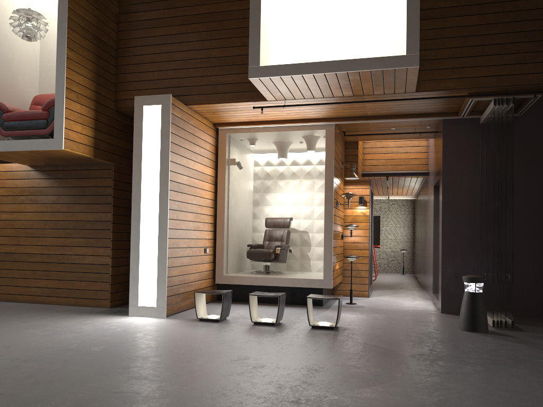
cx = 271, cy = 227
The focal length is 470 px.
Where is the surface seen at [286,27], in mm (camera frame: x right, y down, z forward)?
(219, -2998, 7067)

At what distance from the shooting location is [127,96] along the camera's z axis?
721cm

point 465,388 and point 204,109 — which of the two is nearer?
point 465,388

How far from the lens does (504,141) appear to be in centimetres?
617

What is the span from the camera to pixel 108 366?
13.0 ft

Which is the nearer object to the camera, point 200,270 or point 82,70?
point 82,70

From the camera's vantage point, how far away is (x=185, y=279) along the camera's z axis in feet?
23.0

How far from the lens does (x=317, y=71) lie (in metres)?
5.54

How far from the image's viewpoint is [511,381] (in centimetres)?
376

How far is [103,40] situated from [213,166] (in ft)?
8.28

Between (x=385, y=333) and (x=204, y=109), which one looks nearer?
(x=385, y=333)

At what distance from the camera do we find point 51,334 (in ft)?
17.2

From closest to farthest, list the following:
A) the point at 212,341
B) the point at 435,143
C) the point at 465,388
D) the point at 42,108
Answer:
1. the point at 465,388
2. the point at 212,341
3. the point at 42,108
4. the point at 435,143

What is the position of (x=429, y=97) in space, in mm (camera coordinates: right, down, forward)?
(2082, -1707, 6177)

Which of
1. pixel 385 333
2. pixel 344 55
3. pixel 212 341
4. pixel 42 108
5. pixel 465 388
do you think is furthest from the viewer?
pixel 344 55

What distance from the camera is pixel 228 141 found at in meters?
8.23

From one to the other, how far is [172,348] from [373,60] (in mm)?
3854

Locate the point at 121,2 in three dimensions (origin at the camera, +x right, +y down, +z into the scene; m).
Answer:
(-2.33, -3.49, 7.29)

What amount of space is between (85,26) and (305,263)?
18.4ft

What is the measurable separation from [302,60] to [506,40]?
2.87 m

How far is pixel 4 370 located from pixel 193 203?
3.92 m

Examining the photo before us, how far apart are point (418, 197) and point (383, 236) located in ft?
9.82

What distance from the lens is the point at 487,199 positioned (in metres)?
6.51
